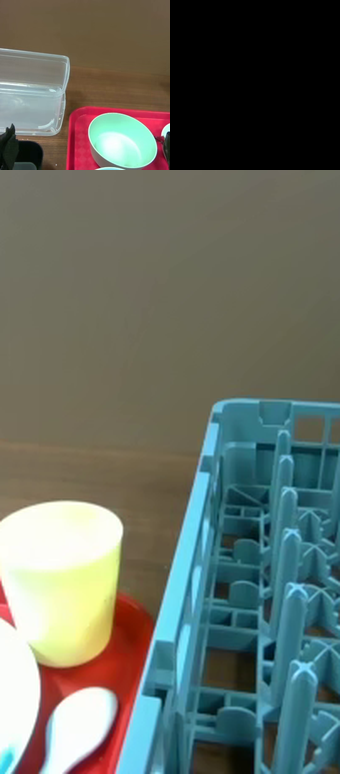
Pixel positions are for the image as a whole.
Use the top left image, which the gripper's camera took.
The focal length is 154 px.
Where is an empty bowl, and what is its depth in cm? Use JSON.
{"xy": [123, 140], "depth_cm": 31.5}
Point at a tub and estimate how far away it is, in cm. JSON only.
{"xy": [1, 89], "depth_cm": 24.3}
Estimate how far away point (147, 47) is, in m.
0.61
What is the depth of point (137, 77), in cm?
60.9
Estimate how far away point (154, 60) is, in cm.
63.8
